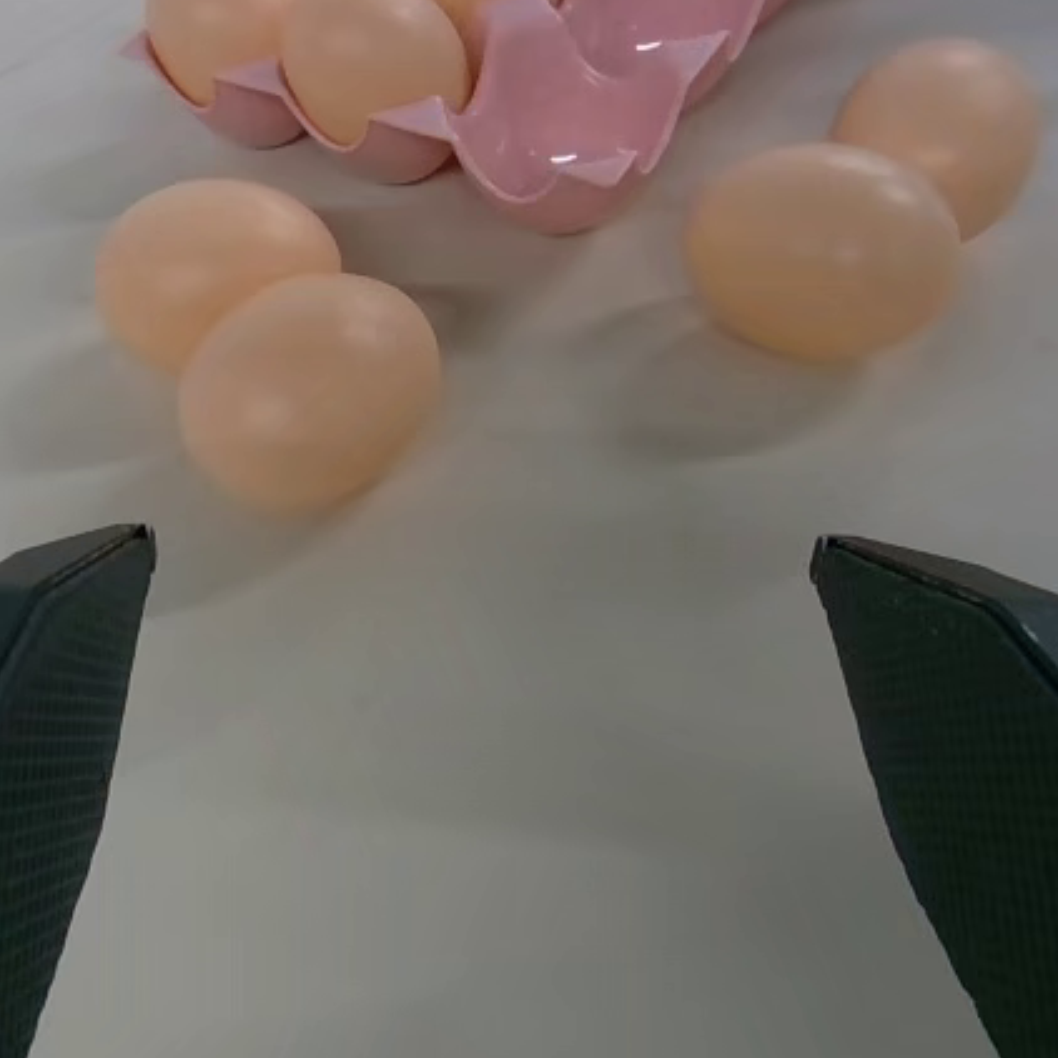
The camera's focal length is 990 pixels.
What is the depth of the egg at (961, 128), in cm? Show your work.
Physical size: about 3.9 cm
Edges: (879, 66), (1029, 179)
Apparent size = sqrt((1029 - 879)^2 + (179 - 66)^2) = 188 px
Depth = focal length * physical size / apparent size = 990 * 3.9 / 188 = 20.5 cm
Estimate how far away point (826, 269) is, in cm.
17.4
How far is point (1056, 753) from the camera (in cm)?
6.6
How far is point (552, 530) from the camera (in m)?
0.171
